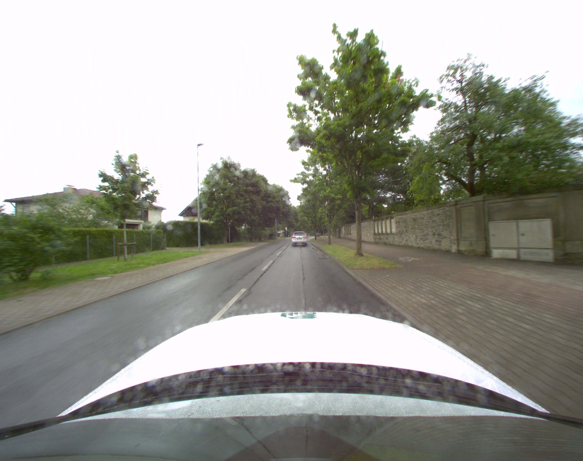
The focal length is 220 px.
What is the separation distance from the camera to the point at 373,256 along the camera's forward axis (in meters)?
10.6

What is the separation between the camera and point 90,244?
14106 mm

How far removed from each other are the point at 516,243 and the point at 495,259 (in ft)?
2.69

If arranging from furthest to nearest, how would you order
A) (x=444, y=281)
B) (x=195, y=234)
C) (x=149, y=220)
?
(x=149, y=220) > (x=195, y=234) > (x=444, y=281)

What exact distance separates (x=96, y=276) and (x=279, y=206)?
30085 millimetres

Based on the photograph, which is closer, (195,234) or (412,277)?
(412,277)

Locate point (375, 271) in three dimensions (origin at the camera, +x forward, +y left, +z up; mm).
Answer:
(7820, -2878, -1491)

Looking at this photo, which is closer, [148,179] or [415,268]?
[415,268]

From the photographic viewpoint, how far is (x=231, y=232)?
38.1 metres

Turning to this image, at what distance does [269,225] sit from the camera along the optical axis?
125 feet

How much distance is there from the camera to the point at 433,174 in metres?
12.4

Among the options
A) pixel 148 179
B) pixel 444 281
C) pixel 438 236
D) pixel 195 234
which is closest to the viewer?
pixel 444 281

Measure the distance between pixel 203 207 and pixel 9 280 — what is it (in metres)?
17.1

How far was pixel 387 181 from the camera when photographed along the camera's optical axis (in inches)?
978

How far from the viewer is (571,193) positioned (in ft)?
23.7

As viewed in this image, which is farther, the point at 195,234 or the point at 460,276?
the point at 195,234

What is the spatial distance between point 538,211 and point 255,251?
16.6 meters

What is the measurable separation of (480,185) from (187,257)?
54.7ft

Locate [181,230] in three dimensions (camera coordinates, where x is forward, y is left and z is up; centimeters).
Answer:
(2404, 1259, -11)

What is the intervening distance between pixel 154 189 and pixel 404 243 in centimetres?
1661

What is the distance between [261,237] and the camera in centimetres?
4400

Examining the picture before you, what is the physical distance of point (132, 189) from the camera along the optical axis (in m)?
11.9

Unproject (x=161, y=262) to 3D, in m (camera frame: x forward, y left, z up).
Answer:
(11.73, 7.19, -1.75)
